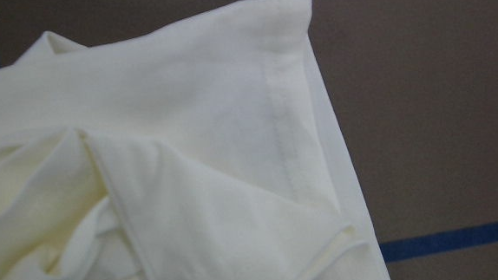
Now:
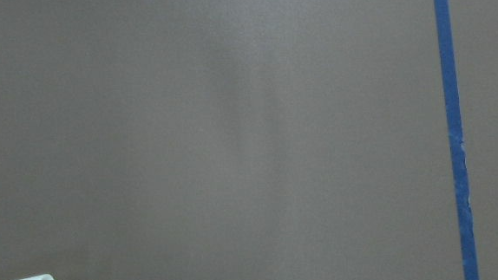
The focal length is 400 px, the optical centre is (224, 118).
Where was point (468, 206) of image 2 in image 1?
out of view
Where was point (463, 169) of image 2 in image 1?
out of view
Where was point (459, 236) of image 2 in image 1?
out of view
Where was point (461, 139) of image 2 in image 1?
out of view
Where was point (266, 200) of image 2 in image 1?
out of view
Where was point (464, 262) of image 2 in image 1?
out of view
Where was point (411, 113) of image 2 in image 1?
out of view
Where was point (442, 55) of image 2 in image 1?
out of view
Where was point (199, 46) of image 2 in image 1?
out of view
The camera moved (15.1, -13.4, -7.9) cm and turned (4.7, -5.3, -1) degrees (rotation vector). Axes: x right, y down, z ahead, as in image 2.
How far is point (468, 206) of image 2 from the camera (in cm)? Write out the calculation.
In image 1: out of view, so can't triangulate
Depth ≈ 27.7 cm
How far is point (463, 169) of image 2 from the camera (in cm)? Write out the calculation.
In image 1: out of view, so can't triangulate
Depth ≈ 27.8 cm
